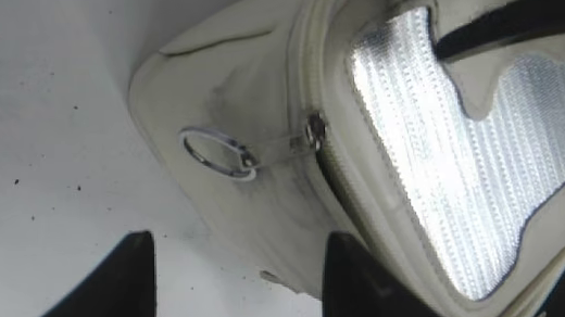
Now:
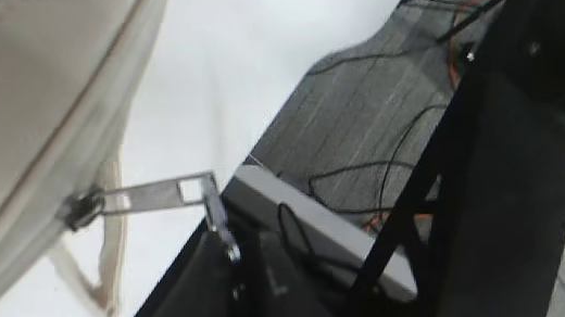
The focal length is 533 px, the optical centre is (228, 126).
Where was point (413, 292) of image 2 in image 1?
out of view
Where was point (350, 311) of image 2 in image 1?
out of view
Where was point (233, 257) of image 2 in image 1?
on the gripper
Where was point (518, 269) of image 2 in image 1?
out of view
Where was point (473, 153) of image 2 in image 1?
out of view
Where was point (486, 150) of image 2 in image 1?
out of view
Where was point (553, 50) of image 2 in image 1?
out of view
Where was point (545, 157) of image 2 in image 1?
out of view
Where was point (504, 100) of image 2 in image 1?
out of view
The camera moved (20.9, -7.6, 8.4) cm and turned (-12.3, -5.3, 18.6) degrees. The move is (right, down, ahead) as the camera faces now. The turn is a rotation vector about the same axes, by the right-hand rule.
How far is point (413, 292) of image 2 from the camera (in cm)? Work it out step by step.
Same point in image 1: out of view, so can't triangulate
Estimated depth: about 48.7 cm
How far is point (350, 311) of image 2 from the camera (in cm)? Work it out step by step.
Same point in image 1: out of view, so can't triangulate
Estimated depth: about 50.3 cm
